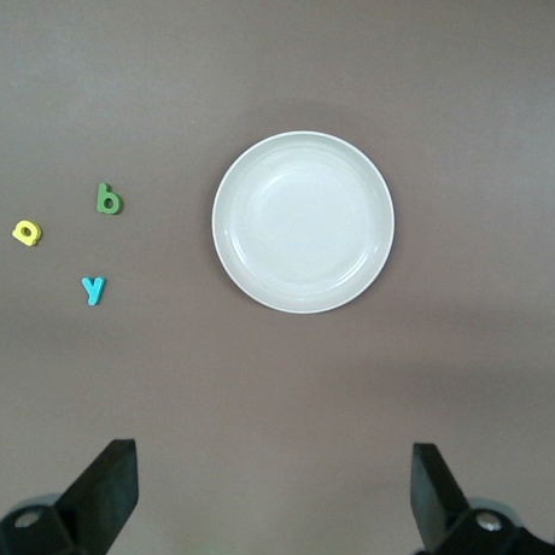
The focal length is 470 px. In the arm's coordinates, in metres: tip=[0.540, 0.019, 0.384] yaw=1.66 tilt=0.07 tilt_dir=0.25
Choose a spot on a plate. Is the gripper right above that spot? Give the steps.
Plate: pixel (302, 209)
Spot straight below the gripper: (292, 272)
Offset right in the image ~ 0.011 m
Offset up in the image ~ 0.072 m
Image right, in the arm's axes = (cos(yaw), sin(yaw)) = (cos(1.66), sin(1.66)) = (-0.089, 0.996)
Image up, in the arm's axes = (-sin(yaw), cos(yaw)) = (-0.996, -0.089)
Move = offset right * image right + offset up * image up = 0.011 * (-0.089, 0.996) + 0.072 * (-0.996, -0.089) = (-0.073, 0.005) m
Target = tip + move = (0.540, 0.019) + (-0.073, 0.005) = (0.467, 0.024) m
Length of the move = sqrt((-0.073)**2 + 0.005**2) = 0.073 m
Lined up (within 0.02 m)? 0.073 >= 0.02, so no
